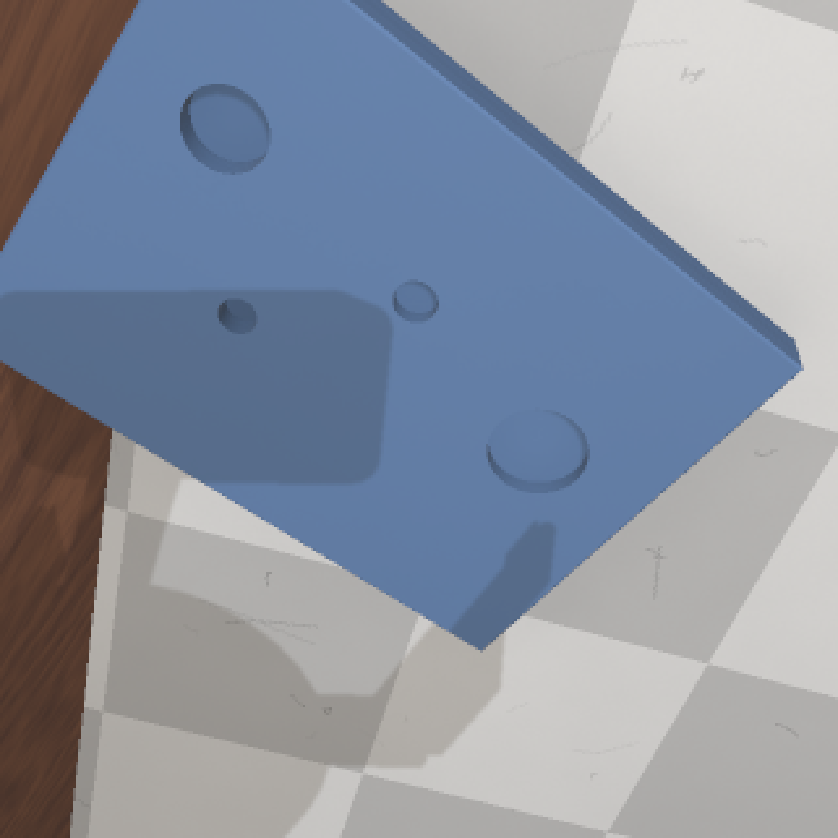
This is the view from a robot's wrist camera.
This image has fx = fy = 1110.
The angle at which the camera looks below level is 56 degrees.
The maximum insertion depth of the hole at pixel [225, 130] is 0.2 in.
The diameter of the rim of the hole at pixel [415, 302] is 0.3 in.
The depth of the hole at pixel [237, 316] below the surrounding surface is 0.2 in.
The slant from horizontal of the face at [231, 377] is 0 degrees.
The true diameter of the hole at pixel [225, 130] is 0.5 in.
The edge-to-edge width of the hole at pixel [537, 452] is 0.7 in.
